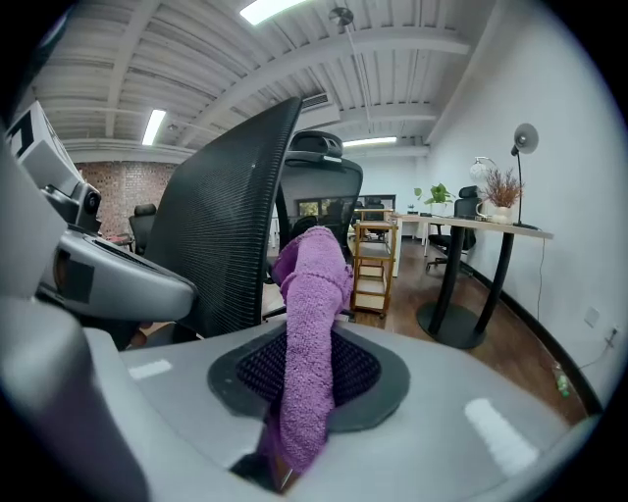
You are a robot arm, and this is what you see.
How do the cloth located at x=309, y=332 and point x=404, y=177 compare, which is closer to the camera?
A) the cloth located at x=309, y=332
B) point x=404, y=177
A

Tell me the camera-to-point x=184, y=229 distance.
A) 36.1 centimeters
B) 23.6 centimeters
B

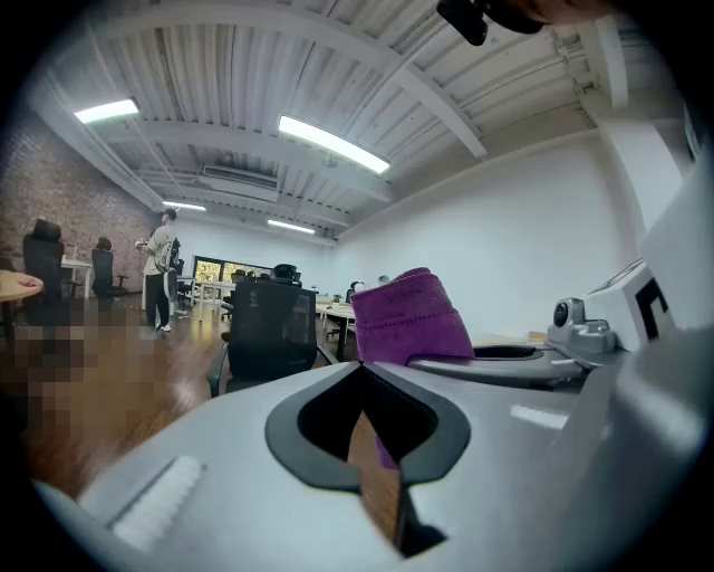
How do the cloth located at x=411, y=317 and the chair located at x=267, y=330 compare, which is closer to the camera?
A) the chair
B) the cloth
B

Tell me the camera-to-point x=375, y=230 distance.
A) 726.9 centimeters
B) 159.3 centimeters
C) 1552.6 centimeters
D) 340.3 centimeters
D

